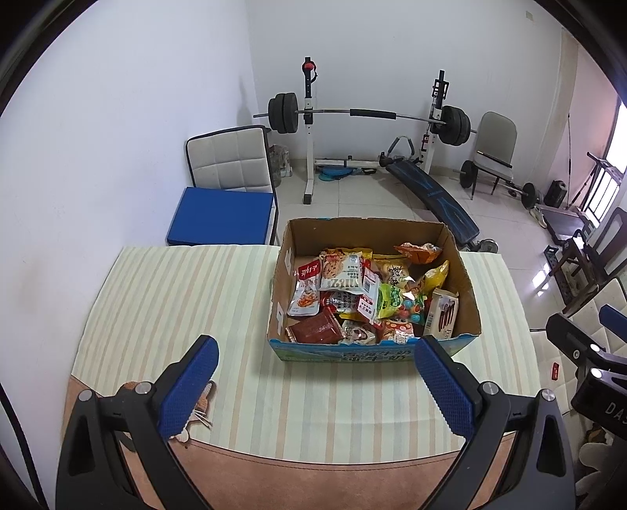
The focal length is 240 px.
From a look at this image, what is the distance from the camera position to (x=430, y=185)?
164.7 centimetres

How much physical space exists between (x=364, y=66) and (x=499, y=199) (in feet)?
6.035

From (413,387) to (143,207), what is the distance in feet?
3.232

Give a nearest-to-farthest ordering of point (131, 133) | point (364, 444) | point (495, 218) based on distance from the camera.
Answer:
point (364, 444) < point (131, 133) < point (495, 218)

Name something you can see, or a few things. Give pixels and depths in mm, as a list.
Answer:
- cardboard box (355, 355): 352 mm
- table (165, 314): 470 mm
- snacks (361, 298): 414 mm
- barbell rack (310, 130): 1636 mm

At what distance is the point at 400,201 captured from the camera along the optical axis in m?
1.836

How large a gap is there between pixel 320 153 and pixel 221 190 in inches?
52.67

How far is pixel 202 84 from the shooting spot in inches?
35.24

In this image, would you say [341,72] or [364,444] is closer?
[364,444]

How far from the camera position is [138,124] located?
0.574 m

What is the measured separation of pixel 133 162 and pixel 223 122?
0.847 meters

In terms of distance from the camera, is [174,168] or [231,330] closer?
[231,330]

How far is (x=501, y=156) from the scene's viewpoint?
153.4 centimetres

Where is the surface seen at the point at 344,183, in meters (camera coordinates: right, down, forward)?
(0.256, -0.713, 2.016)

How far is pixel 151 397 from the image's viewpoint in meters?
0.060

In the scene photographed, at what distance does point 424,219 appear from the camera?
1.694 m

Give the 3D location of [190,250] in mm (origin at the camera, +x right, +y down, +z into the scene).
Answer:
(-341, -41, 592)

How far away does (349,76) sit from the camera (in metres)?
1.477
